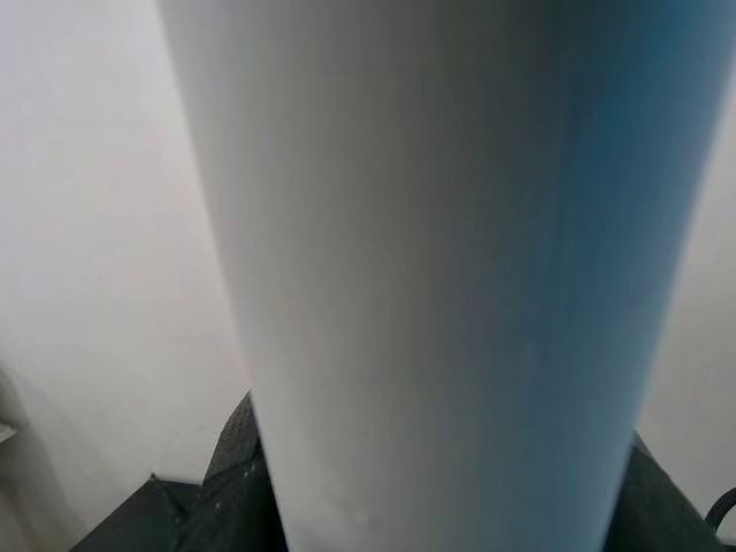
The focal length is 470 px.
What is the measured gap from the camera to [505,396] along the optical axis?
61 millimetres

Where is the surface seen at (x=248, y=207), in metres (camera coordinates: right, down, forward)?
(-0.016, -0.009, 0.062)

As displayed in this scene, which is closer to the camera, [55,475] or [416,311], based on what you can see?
[416,311]

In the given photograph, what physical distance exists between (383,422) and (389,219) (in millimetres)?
27

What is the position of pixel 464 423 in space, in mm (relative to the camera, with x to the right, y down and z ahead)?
(12, 20, 62)

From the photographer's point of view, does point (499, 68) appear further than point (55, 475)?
No

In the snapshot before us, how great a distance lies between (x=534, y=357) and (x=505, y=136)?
0.028 meters

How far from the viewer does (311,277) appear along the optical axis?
6.1 centimetres

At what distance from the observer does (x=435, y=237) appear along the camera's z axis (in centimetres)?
5.6

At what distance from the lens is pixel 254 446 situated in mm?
70

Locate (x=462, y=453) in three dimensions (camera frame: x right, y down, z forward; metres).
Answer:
(0.012, 0.024, 0.063)

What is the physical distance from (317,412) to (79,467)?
3.295 ft

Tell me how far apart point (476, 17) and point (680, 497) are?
0.223ft

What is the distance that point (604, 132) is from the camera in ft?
0.180

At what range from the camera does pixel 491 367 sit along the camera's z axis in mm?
60

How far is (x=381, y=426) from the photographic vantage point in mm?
63

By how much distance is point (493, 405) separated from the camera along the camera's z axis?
0.061 meters

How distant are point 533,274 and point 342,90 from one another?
0.032 metres

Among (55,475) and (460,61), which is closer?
(460,61)

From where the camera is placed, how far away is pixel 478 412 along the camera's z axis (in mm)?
61
